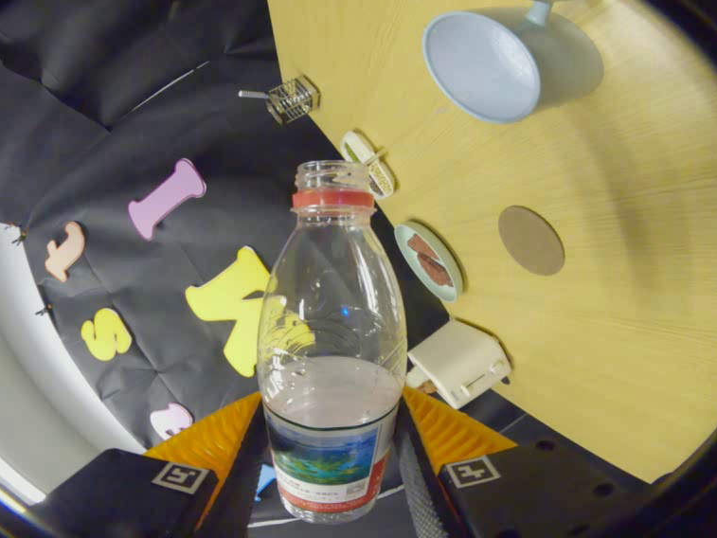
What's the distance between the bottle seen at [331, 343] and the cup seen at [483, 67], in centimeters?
about 16.4 cm

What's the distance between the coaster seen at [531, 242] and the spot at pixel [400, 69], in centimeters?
about 31.6 cm

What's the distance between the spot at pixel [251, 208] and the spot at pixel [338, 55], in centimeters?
about 53.5 cm

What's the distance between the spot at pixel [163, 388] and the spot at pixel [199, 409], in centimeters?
about 15.7 cm

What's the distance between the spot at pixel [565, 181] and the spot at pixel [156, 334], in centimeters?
about 110.8 cm

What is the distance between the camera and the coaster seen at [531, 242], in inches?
about 14.2 in

